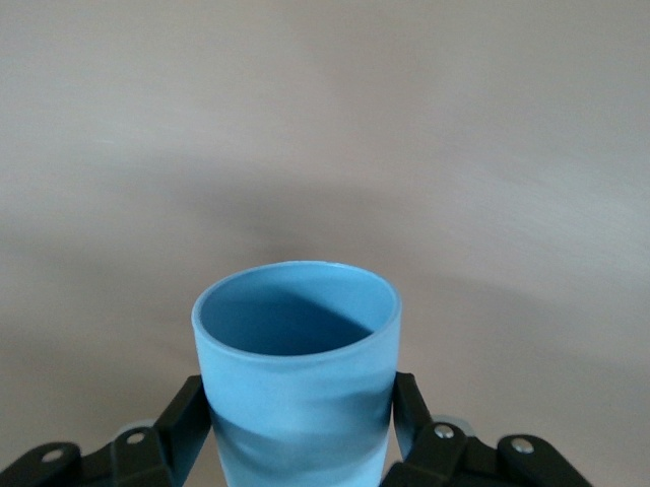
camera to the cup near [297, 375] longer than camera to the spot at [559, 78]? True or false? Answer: False.
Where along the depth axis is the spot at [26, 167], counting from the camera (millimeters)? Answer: Approx. 327 mm.
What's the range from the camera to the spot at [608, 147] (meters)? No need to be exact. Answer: Approx. 0.24 m.
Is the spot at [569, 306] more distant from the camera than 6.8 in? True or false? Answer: True.
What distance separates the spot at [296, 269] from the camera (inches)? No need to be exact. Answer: Approx. 7 in.
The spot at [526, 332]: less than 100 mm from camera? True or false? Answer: False.
